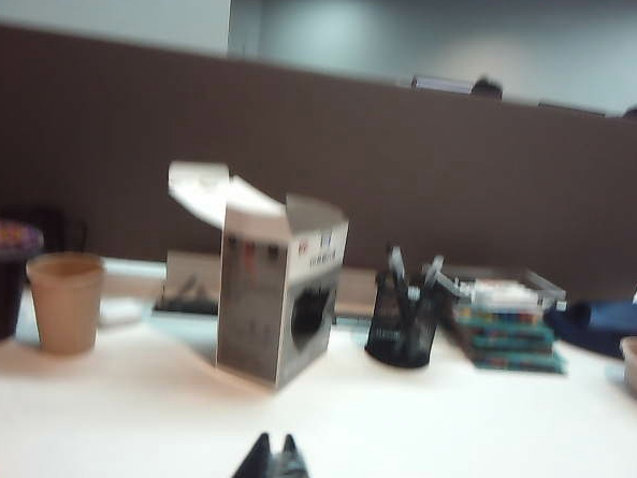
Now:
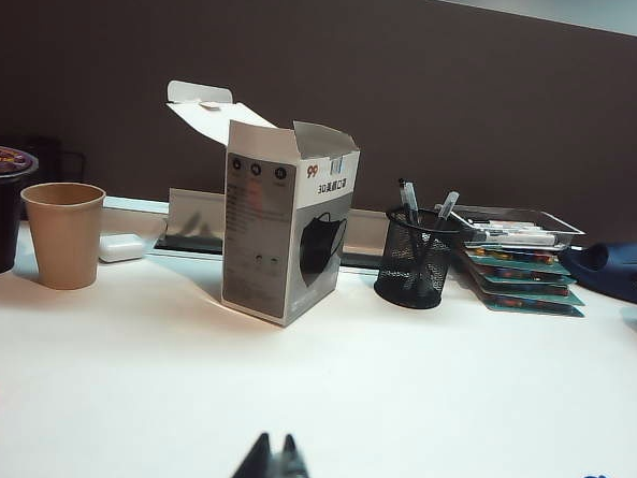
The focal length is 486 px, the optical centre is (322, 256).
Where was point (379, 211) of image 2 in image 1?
[370, 268]
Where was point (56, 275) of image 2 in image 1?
[56, 344]
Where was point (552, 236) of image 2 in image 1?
[536, 295]
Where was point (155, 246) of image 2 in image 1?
[152, 309]
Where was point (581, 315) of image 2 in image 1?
[565, 373]
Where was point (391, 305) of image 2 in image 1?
[382, 365]
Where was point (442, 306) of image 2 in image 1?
[430, 365]
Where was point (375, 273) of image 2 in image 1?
[366, 333]
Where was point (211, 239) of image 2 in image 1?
[206, 298]
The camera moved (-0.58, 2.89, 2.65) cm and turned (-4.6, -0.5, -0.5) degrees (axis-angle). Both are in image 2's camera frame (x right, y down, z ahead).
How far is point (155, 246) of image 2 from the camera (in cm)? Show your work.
Match in image 1: (152, 309)
Lens distortion: small
With the camera's turn undone = (152, 309) rotated by (4.6, 0.5, 0.5) degrees = (157, 268)
Parallax in y = 268 - 246 = 22 px
Pixels from centre = 268 - 256 = 12 px
Depth = (focal length * move down - pixels from centre * move ahead) / parallax = (486 * 2.89 - 12 * 2.65) / 22 = (1404.54 - 31.8) / 22 = 1372.74 / 22 = 62.4 cm
